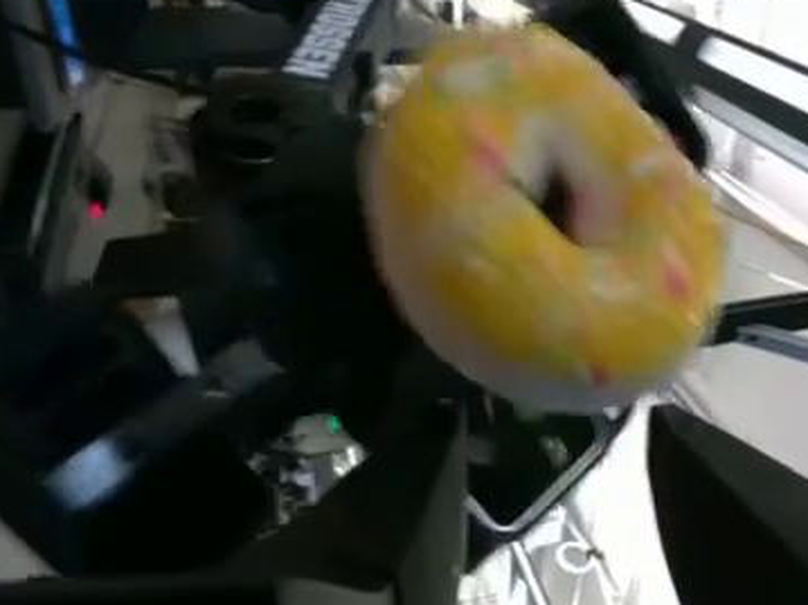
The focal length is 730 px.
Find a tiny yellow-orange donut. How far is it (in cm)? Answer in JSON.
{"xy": [563, 313], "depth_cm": 8.3}
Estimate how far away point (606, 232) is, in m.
0.093
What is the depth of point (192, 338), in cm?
15.2
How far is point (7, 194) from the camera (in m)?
1.029
